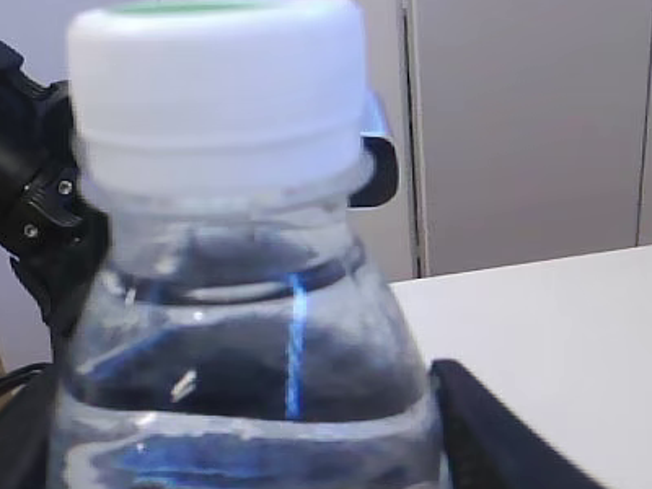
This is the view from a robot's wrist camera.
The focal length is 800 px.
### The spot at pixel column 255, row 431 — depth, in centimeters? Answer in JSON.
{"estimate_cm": 9.1}

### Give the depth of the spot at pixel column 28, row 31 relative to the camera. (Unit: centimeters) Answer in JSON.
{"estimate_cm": 124.8}

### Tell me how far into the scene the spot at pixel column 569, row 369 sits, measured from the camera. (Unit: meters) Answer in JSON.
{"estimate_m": 0.672}

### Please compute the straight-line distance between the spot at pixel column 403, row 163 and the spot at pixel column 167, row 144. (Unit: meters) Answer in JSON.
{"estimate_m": 1.261}

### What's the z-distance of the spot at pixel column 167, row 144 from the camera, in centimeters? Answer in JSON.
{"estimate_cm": 8.7}

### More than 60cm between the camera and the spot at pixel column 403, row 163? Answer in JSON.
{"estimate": true}

